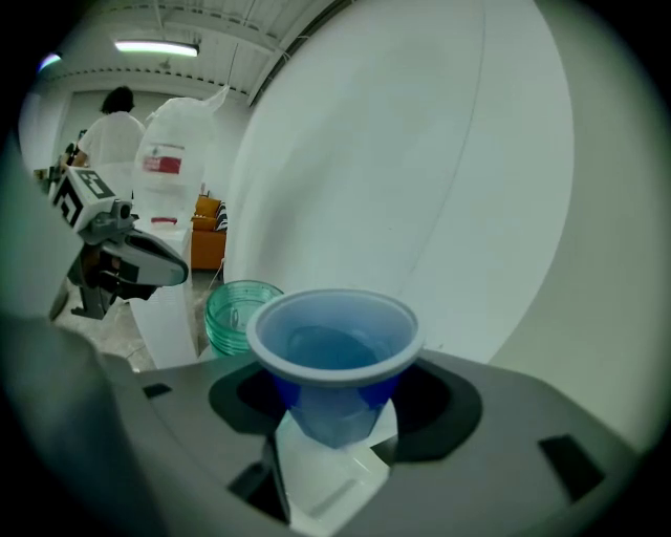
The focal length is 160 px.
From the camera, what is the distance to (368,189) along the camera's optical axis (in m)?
0.17

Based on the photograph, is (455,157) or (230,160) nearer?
(455,157)

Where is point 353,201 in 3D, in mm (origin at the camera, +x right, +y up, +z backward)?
(19, 79, -185)

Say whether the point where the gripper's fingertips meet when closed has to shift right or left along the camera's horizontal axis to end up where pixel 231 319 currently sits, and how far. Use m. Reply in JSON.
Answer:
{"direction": "left", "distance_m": 0.065}

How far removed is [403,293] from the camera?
0.14 m

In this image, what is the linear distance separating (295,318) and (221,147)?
3987 mm

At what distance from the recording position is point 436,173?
0.11 m

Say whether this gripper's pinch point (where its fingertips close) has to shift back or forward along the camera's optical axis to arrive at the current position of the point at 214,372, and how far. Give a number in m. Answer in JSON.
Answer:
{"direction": "back", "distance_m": 0.058}

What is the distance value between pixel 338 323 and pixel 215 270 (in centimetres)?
200.2

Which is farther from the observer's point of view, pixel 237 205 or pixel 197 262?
pixel 197 262

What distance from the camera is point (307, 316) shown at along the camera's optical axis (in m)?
0.10

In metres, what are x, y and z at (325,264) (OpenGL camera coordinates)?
(-0.018, 0.002, -0.220)

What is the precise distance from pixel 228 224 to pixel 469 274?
6.117ft

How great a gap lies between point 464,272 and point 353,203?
0.457 ft

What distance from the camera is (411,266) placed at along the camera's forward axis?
0.13 metres

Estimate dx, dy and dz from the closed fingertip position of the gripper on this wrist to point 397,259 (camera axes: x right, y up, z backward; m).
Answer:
(0.063, 0.060, -0.036)

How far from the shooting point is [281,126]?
43.1cm

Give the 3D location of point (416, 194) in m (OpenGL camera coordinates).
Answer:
(0.072, 0.066, -0.129)

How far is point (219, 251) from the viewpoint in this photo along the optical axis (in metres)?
1.48

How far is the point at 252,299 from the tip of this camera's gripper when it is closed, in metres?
0.07

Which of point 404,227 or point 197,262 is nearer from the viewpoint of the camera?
point 404,227

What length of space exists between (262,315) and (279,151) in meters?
0.52

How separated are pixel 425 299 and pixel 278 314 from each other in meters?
0.11

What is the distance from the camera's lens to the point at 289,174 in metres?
0.33

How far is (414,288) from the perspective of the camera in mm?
130

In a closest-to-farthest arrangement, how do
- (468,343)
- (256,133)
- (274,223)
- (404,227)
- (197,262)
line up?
1. (468,343)
2. (404,227)
3. (274,223)
4. (256,133)
5. (197,262)

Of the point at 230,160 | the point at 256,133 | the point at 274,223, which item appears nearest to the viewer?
the point at 274,223
